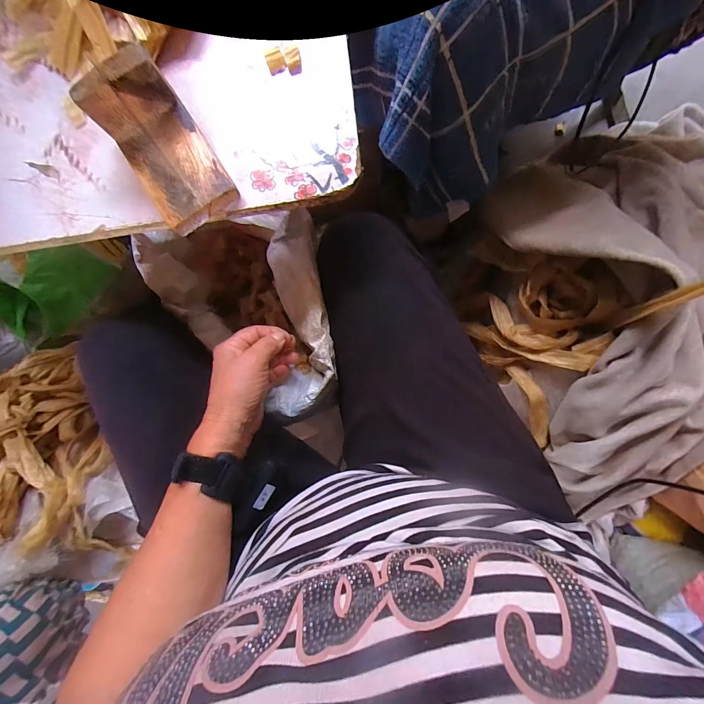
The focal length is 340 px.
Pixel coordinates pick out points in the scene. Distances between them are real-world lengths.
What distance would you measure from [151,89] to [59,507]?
60.8cm

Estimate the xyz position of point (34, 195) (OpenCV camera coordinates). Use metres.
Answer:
(-0.279, -0.137, 0.303)

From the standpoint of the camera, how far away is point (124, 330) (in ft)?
1.23

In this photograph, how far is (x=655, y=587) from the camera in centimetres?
54.0

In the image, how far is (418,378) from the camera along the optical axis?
0.33 m

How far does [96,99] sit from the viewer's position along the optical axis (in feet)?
0.81

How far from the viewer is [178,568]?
0.861 ft

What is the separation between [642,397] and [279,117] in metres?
0.52

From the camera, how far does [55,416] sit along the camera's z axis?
0.58 metres

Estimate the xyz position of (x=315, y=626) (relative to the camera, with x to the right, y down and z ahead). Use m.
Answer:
(-0.016, 0.124, 0.155)

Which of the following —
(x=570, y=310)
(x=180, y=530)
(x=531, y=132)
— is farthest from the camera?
(x=531, y=132)

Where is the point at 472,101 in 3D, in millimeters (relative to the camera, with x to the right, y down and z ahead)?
(121, -251, 346)

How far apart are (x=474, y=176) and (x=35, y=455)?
30.46 inches

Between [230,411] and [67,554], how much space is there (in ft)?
1.77

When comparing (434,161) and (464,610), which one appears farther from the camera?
(434,161)

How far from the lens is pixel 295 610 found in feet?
0.55

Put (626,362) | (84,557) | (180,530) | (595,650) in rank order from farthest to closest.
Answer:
1. (84,557)
2. (626,362)
3. (180,530)
4. (595,650)

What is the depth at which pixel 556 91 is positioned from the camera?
1.314 feet

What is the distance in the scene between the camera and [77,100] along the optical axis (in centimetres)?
24.5

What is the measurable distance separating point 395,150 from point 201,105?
0.18 meters

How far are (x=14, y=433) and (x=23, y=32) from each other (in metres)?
0.53

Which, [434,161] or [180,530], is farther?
[434,161]

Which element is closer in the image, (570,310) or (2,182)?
(2,182)
